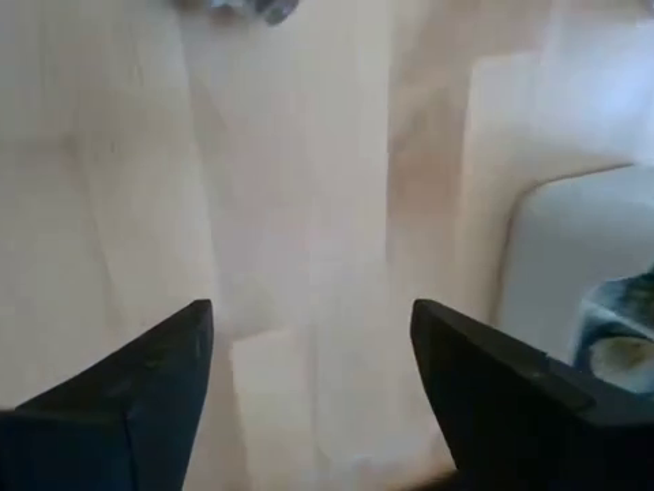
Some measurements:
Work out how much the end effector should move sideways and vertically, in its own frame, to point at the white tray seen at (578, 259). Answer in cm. Right by 15.3 centimeters; down by 3.5 centimeters.
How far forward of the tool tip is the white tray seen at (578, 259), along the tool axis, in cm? 12.3 centimeters.
